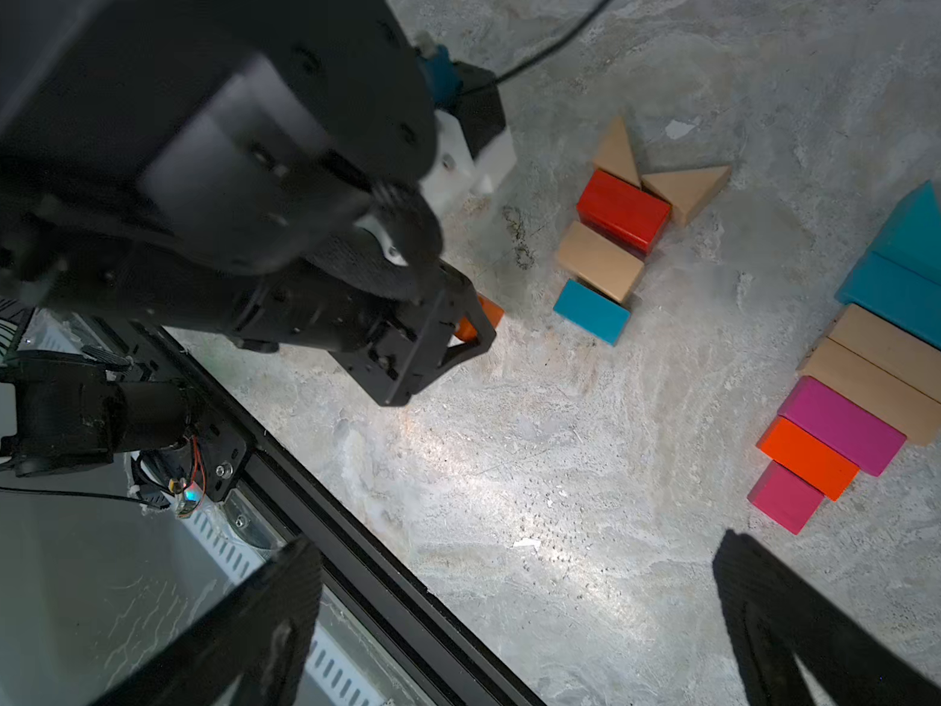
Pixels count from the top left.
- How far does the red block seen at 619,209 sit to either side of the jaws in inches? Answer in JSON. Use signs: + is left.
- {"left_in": -2.9}
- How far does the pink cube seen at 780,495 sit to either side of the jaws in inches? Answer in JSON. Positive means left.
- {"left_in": -6.7}
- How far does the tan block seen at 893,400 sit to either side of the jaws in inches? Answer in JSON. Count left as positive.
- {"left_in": -9.1}
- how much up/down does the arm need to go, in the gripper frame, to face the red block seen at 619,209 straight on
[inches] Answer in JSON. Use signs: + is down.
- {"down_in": -1.8}
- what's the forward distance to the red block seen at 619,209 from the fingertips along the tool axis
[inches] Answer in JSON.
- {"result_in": 9.6}
